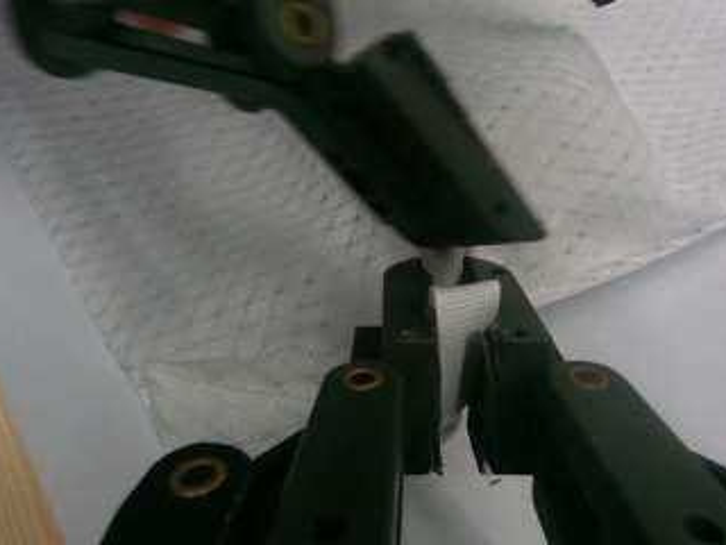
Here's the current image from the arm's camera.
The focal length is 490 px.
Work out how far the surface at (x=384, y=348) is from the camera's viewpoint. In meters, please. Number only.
0.074

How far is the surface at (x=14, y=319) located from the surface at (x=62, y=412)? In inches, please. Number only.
1.2

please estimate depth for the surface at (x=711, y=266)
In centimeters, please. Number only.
13.9

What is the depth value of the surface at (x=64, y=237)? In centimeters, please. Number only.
15.0

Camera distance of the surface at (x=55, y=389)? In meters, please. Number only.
0.133

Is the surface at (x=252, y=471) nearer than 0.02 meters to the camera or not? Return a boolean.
false

